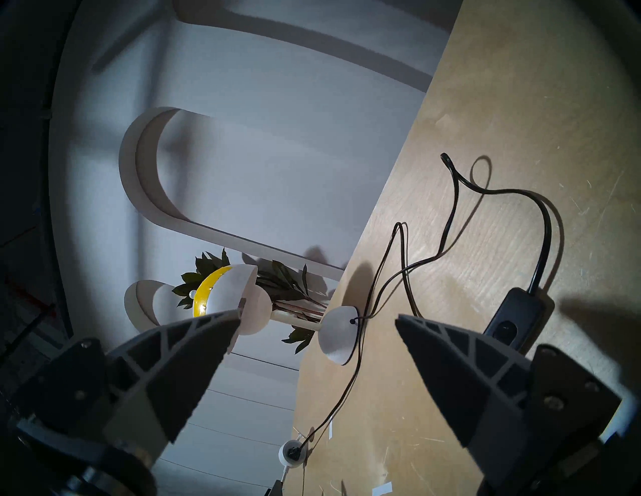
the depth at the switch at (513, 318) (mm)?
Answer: 142 mm
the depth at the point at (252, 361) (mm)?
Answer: 2372 mm
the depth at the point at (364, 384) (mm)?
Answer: 352 mm
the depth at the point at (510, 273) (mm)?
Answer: 173 mm
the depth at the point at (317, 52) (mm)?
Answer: 1183 mm
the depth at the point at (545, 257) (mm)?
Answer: 132 mm
